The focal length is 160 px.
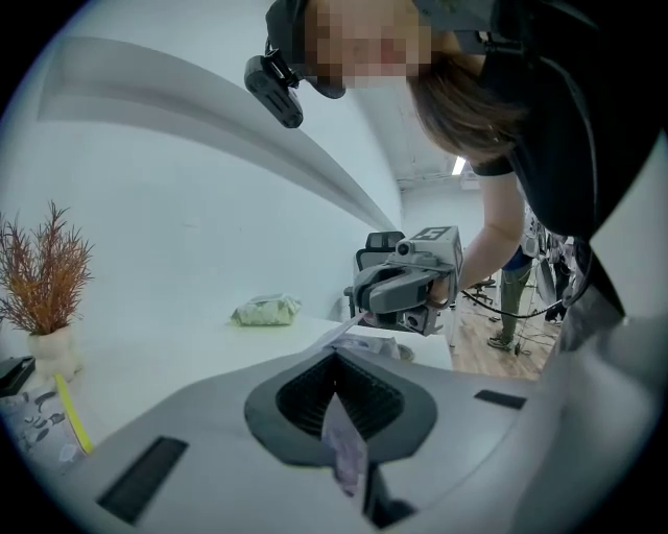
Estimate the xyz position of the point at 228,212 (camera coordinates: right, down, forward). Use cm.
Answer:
(-37.5, -20.1, 48.0)

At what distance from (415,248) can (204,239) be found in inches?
22.33

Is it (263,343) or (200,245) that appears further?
(200,245)

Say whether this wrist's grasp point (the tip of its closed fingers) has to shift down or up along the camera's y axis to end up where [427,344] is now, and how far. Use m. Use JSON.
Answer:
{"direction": "down", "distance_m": 0.094}

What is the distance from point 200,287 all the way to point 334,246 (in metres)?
0.90

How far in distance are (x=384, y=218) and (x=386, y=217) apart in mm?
75

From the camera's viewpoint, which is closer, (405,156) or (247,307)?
(247,307)

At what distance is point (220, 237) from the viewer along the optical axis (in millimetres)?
458

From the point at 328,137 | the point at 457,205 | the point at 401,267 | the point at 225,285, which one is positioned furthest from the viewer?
the point at 457,205

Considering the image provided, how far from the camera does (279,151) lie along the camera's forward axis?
2.231 ft

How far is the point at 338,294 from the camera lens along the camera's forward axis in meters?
1.19

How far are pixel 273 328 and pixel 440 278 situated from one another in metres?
0.38

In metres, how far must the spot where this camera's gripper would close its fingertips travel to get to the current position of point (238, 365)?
0.23

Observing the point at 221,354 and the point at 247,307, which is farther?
the point at 247,307

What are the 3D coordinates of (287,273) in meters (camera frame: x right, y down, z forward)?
(-0.222, 0.024, 0.737)

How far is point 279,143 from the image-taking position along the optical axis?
0.64m

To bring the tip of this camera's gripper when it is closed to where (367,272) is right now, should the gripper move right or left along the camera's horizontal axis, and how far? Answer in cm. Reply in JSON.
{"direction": "right", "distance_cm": 3.9}

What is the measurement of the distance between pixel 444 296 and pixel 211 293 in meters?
0.59

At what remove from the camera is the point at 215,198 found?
0.43 metres

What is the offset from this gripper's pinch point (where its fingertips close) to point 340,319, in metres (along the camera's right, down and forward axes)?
(0.046, 0.345, 1.083)

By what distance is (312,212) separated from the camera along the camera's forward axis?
935 millimetres

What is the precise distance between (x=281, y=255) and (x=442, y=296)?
2.148ft

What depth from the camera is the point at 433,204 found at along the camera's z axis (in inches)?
161.02

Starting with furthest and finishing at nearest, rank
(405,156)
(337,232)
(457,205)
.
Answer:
1. (457,205)
2. (405,156)
3. (337,232)

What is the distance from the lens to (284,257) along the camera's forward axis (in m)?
0.72

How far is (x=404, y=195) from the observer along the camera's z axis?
455.9 cm

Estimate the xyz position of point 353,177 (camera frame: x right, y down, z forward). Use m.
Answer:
(0.149, -0.700, 1.103)
